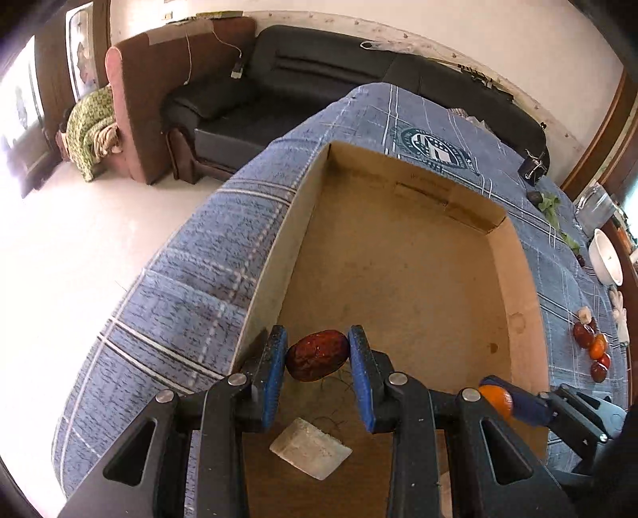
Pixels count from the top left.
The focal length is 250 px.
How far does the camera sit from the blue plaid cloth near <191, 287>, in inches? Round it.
5 in

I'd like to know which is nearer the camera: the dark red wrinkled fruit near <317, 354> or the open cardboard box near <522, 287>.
the dark red wrinkled fruit

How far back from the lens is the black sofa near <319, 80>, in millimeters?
1017 mm

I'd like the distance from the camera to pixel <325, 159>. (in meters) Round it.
0.19 m

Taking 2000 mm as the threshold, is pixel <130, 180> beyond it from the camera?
no

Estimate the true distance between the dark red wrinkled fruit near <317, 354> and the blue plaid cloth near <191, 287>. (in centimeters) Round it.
9 cm

